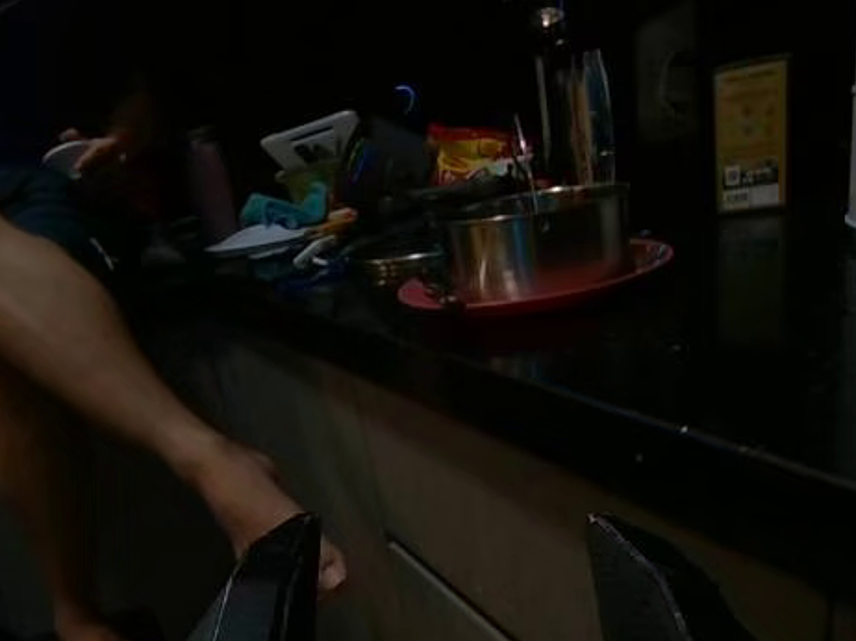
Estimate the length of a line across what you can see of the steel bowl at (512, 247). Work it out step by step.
Actual size ~ 13.0 cm
Opposite edges: (449, 258), (626, 228)
Size in pixels = sqrt((626 - 449)**2 + (258 - 228)**2) = 180 px
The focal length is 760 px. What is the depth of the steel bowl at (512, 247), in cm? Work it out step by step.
Distance from the camera = focal length * actual size / size in pixels = 760 * 13.0 / 180 = 54.9 cm
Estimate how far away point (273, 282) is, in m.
0.941
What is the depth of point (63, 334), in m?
0.769
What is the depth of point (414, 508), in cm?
69.0
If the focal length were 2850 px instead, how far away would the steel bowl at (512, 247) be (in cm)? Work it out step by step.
Distance from the camera = focal length * actual size / size in pixels = 2850 * 13.0 / 180 = 205.8 cm
